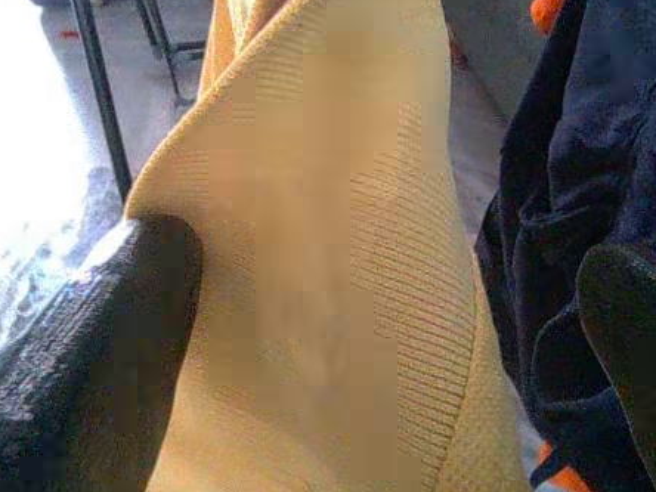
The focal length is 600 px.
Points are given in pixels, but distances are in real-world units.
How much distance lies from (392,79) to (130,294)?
48 mm

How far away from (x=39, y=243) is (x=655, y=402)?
3.239ft

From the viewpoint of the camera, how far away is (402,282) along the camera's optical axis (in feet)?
0.297

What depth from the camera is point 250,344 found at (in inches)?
3.94

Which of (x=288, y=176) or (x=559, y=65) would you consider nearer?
(x=288, y=176)

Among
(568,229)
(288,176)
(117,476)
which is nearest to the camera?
(117,476)

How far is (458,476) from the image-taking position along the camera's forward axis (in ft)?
0.269

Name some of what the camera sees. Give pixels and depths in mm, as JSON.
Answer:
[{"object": "fabric", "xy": [337, 250], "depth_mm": 94}]

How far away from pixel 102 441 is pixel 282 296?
0.037m

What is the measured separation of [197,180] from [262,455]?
1.99 inches

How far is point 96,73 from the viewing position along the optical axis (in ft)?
2.094

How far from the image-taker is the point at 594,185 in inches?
13.01

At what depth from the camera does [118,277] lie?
0.074m

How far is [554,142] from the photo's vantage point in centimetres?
36.5

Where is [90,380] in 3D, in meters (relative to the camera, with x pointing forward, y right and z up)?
(0.064, -0.025, -0.014)

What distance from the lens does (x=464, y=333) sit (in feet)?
0.285

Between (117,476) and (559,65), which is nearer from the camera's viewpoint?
(117,476)

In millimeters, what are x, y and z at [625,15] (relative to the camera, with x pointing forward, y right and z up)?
(313, 162, 126)
